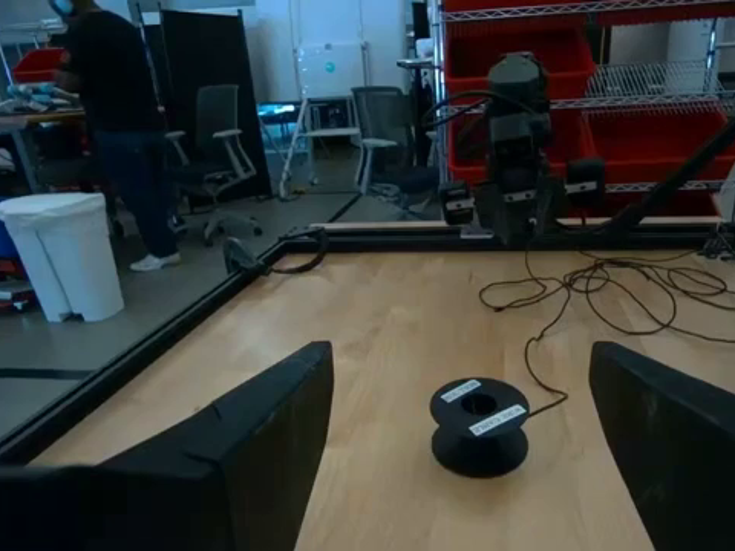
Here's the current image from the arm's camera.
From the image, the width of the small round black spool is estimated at 5 cm.
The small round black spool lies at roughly 33 cm from the camera.
